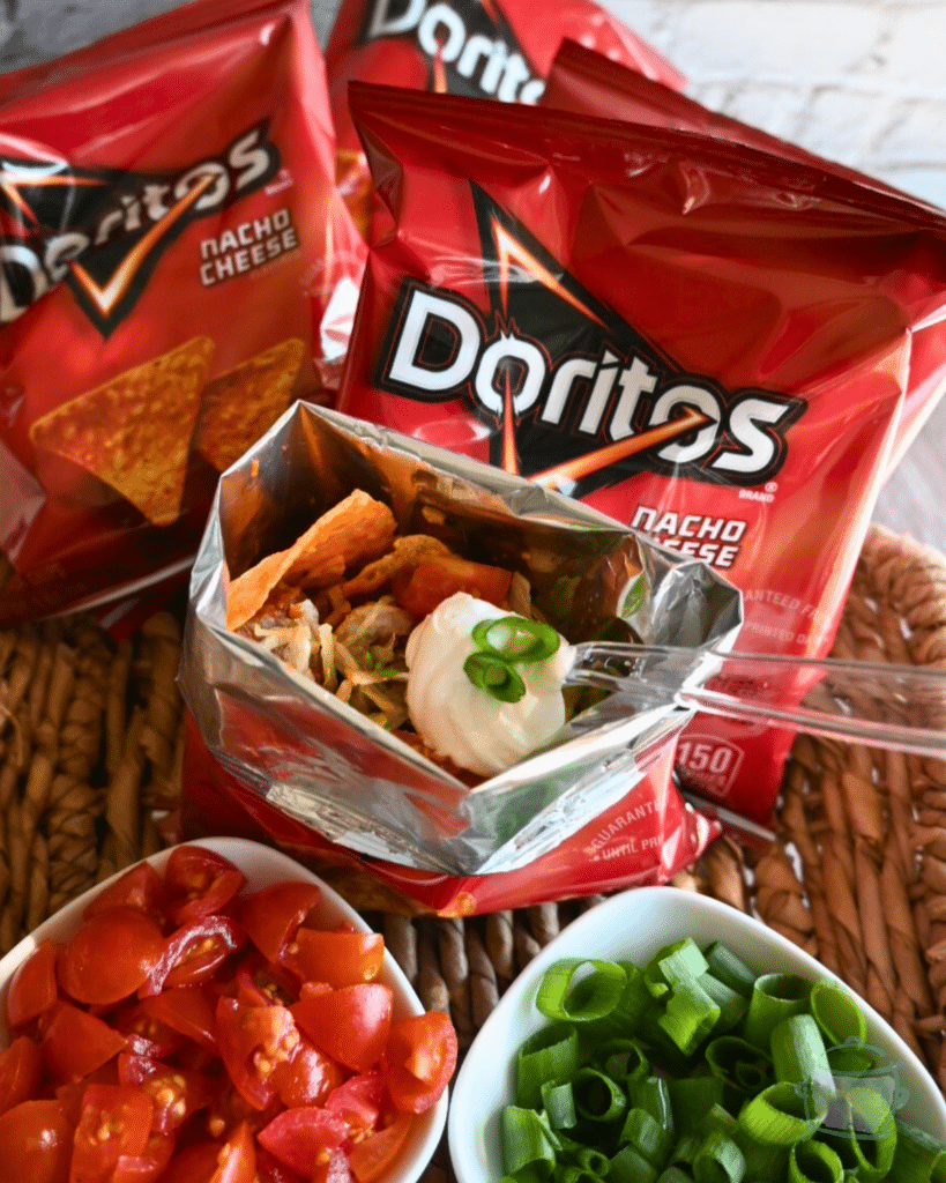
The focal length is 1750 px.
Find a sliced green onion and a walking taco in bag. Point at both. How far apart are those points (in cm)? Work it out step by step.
Sliced green onion: at (516, 639), depth ≈ 34.9 cm
Walking taco in bag: at (403, 692), depth ≈ 36.2 cm
Offset in the image plane ≈ 2.6 cm
Depth offset = 36.2 - 34.9 = 1.3 cm
Total distance = √(offset in the image plane² + depth offset²) = √(2.6² + 1.3²) = 2.9 cm
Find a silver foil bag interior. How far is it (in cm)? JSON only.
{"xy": [369, 757], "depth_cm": 33.3}
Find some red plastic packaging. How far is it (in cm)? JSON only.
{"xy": [409, 890], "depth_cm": 37.4}
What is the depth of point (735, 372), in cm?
39.2
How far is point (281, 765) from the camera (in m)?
0.35
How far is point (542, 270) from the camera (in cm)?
38.7
